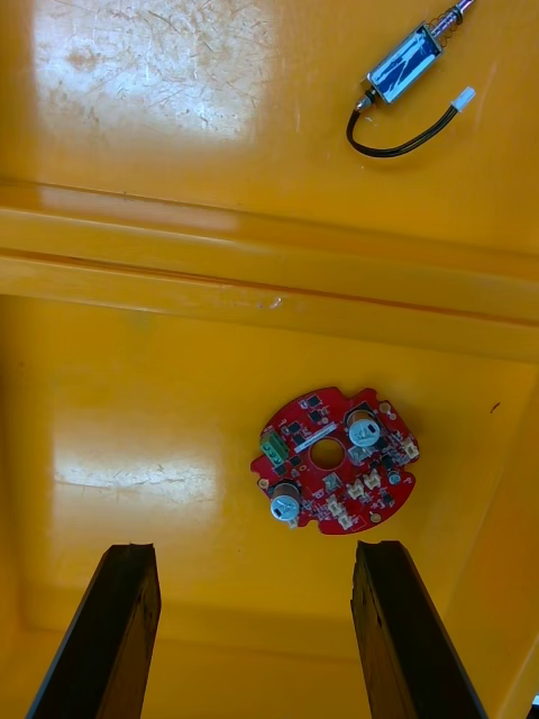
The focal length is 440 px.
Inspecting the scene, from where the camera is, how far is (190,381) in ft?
0.813

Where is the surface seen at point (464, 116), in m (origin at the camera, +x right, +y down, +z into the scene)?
(0.094, -0.106, 0.199)

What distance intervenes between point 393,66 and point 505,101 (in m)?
0.057

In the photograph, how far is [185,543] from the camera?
0.290 metres

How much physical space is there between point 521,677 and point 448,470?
11.1cm

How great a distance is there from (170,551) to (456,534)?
0.188 metres

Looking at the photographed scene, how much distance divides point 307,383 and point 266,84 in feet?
0.488

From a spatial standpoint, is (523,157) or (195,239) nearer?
(195,239)

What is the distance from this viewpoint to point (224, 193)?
0.214 metres

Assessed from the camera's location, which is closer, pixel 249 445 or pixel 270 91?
pixel 270 91

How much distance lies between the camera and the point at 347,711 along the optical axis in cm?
30.3

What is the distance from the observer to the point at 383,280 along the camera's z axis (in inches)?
6.40

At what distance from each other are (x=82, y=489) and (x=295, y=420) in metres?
0.143

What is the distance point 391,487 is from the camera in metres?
0.252

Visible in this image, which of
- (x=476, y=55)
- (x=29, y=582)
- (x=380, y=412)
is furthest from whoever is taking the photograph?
(x=29, y=582)

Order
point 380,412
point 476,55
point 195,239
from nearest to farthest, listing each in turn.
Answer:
point 195,239 < point 476,55 < point 380,412

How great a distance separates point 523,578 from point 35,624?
0.330m

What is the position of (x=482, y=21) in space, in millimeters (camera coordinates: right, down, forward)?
(95, -139, 186)

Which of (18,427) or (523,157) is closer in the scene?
(523,157)

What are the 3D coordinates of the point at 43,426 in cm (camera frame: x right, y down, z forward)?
(-12.8, 4.6, 26.1)

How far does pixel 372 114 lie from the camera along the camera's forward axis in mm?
200

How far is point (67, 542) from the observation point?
0.961 feet

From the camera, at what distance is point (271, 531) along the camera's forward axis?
28.5 centimetres
